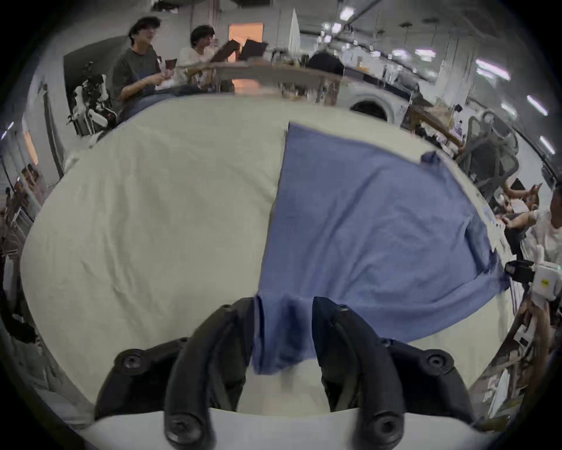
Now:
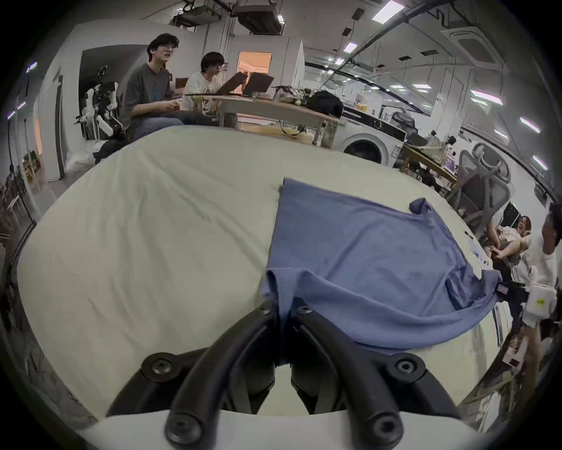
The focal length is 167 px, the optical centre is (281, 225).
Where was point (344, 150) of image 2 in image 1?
[349, 109]
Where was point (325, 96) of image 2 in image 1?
[325, 55]
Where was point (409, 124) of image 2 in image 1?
[414, 88]
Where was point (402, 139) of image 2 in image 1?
[407, 99]
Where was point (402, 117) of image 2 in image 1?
[405, 81]
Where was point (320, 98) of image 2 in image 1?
[319, 58]
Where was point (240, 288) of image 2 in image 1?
[246, 224]
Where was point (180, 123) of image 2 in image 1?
[174, 97]
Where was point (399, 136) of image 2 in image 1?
[404, 96]
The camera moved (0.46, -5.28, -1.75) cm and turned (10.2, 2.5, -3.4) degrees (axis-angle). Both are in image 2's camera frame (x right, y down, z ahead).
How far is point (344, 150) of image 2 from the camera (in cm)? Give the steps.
Same point in image 1: (349, 109)
Lens distortion: too large to triangulate
Estimated depth ≈ 119.1 cm
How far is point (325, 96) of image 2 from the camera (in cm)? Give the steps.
Same point in image 1: (325, 55)
Lens distortion: too large to triangulate
Estimated depth ≈ 90.0 cm
